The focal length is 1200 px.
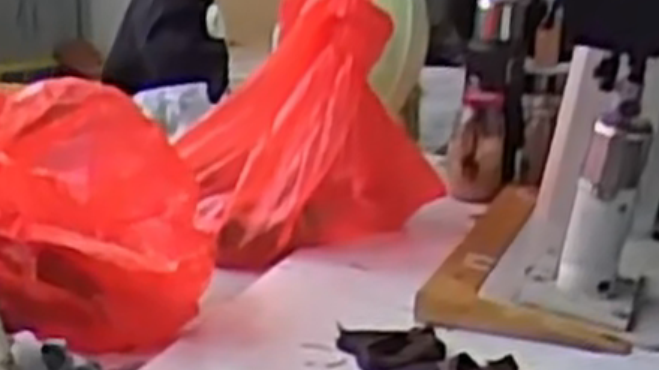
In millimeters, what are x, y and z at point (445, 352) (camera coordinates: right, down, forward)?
(105, 154, 1128)

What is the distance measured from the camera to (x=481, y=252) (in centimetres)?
142.6

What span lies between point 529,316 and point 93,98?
1.628 ft

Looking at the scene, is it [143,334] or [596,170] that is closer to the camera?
[143,334]

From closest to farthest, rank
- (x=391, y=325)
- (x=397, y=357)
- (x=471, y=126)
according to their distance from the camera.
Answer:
(x=397, y=357)
(x=391, y=325)
(x=471, y=126)

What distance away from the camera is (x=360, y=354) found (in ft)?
3.663

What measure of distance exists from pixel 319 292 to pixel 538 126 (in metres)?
0.671

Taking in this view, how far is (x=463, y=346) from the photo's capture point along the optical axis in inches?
44.85

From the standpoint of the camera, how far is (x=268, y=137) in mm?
1508

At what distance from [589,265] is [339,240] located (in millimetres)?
386

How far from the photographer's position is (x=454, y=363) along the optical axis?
1105 millimetres

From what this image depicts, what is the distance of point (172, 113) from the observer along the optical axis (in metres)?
1.891

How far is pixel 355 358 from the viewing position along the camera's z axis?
111.0 centimetres

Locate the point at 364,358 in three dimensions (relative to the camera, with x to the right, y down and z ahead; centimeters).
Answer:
(3.1, 15.8, 110.6)

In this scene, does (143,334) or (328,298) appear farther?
(328,298)

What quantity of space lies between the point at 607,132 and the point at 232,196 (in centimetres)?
47.1

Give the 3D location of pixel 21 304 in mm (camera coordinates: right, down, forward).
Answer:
(-305, 119, 1167)

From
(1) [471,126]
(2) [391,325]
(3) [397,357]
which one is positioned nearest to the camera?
(3) [397,357]

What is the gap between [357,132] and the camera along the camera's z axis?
1534 mm

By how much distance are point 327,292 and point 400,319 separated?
0.095 meters

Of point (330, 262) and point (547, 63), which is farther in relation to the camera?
point (547, 63)

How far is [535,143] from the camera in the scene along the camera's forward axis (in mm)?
1845

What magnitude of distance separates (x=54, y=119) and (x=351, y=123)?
405mm
